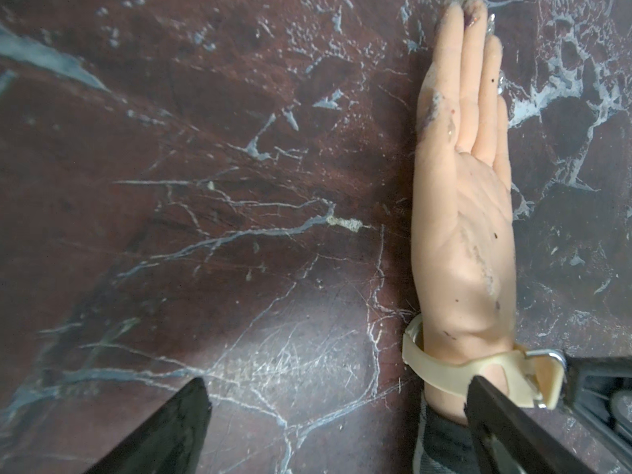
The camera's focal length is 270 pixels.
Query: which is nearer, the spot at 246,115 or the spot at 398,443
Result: spot at 246,115
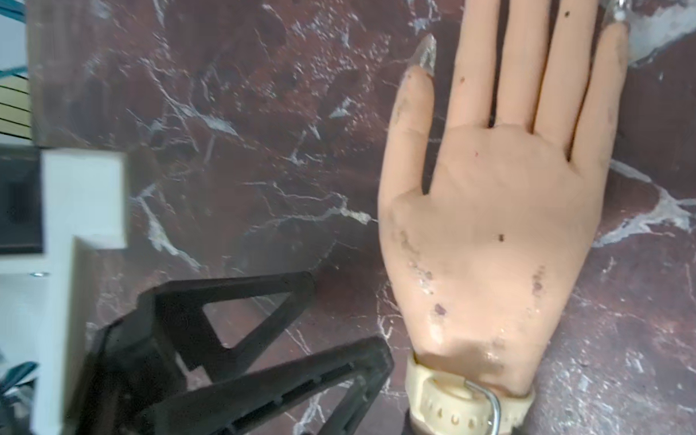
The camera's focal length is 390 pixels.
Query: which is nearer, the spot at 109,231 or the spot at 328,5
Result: spot at 109,231
